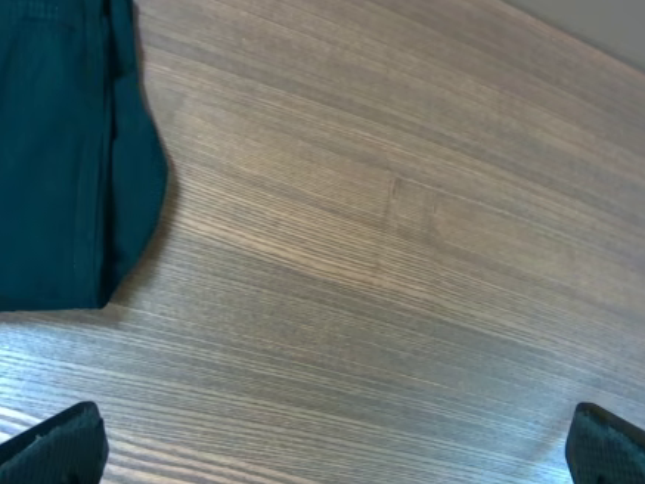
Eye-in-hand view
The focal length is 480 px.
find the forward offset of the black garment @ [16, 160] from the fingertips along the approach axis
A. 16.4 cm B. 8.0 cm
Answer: A
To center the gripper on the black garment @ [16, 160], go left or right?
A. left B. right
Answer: A
